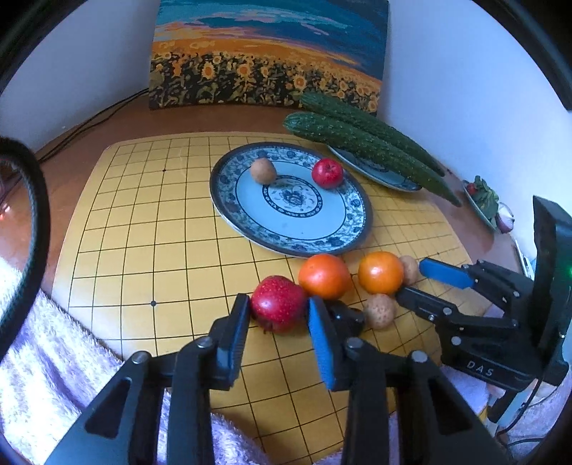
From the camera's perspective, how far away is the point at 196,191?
18.0 cm

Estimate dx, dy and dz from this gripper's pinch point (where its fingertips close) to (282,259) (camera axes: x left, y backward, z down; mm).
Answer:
(-4, -28, -23)

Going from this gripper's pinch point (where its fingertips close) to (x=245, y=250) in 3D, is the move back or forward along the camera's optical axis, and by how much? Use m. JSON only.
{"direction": "forward", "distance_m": 0.025}

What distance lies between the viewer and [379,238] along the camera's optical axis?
197mm

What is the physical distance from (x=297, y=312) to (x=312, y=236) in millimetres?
76

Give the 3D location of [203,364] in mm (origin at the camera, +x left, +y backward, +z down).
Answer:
(26, -66, 43)

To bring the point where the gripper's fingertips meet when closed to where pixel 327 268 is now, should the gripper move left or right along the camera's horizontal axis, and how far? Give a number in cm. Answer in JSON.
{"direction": "right", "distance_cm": 2.9}

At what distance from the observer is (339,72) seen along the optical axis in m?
0.339

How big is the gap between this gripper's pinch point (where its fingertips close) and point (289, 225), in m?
0.066

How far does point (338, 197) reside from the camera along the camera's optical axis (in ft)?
0.686

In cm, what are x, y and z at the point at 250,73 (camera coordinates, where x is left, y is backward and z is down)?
(4.8, -29.9, -30.0)

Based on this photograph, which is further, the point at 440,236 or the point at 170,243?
the point at 440,236

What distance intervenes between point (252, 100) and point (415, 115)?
1.391 feet

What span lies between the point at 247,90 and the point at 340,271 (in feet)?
1.178

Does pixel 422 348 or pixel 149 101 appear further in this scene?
pixel 149 101

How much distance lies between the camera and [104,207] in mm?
147

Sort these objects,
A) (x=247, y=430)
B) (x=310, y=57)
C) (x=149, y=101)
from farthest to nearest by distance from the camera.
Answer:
(x=310, y=57), (x=149, y=101), (x=247, y=430)

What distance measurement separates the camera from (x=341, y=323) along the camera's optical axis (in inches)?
3.69

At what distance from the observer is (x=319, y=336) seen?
91mm

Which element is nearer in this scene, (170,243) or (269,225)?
(170,243)

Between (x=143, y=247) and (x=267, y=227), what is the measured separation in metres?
0.095

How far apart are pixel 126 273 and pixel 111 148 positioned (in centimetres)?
18.5

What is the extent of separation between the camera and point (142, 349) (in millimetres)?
100

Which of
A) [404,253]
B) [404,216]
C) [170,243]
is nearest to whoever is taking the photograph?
[170,243]

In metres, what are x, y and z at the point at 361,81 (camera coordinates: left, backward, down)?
(-0.188, -0.364, -0.362)

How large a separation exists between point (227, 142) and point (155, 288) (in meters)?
0.187

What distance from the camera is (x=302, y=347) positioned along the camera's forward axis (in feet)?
0.405
